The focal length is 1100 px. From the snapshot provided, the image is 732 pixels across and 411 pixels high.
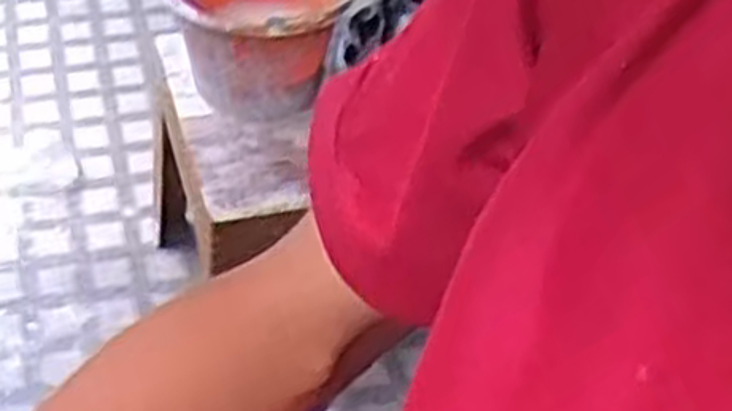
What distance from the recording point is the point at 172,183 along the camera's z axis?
1938mm

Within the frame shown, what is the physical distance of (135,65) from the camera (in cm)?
223.2

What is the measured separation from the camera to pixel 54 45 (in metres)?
2.19

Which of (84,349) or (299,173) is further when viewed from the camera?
(84,349)

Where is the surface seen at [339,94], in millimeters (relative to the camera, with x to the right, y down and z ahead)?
(-9, -39, 386)

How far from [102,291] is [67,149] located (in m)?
0.34

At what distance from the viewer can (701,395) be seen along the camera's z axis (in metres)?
0.23

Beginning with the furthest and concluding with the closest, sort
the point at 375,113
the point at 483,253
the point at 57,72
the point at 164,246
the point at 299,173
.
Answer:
the point at 57,72 > the point at 164,246 > the point at 299,173 > the point at 375,113 > the point at 483,253

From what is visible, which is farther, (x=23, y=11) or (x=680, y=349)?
(x=23, y=11)

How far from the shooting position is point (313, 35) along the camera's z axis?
1560mm

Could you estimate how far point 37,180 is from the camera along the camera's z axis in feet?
6.52

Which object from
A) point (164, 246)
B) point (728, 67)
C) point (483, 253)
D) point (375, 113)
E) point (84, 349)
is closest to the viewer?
point (728, 67)

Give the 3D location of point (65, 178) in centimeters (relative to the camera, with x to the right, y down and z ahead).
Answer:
(-56.1, -5.0, 202.0)

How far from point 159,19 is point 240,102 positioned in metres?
0.89

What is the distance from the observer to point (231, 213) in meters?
1.47

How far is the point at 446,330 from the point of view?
300mm

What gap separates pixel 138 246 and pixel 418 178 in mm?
1679

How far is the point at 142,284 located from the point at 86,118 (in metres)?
0.41

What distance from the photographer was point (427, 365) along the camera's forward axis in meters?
0.31

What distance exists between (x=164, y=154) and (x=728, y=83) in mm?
1711

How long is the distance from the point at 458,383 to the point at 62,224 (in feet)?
5.72

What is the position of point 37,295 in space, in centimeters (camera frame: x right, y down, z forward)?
(-55.5, 15.4, 182.5)

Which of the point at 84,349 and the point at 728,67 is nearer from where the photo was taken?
the point at 728,67
